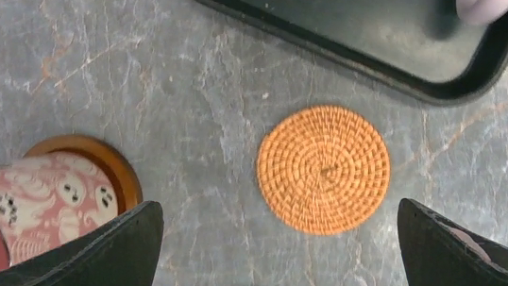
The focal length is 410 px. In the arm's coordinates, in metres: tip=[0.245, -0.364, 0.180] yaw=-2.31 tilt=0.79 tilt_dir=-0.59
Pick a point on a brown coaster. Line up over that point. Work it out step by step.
Brown coaster: at (322, 158)
Going straight down, the gripper lands at: (310, 161)
Error right in the image ≈ 0.008 m
Error up in the image ≈ 0.002 m
Image right, in the arm's axes = (cos(yaw), sin(yaw)) = (cos(-2.31), sin(-2.31)) = (-0.674, -0.739)
Image up, in the arm's axes = (-sin(yaw), cos(yaw)) = (0.739, -0.674)
Move = error right × image right + error up × image up = 0.008 × (-0.674, -0.739) + 0.002 × (0.739, -0.674) = (-0.004, -0.007) m
Goal = tip + move = (0.245, -0.364) + (-0.004, -0.007) = (0.241, -0.371) m
Distance to move = √((-0.004)² + (-0.007)²) = 0.008 m
Lined up to begin with (within 0.02 m)? 0.008 < 0.02, so yes
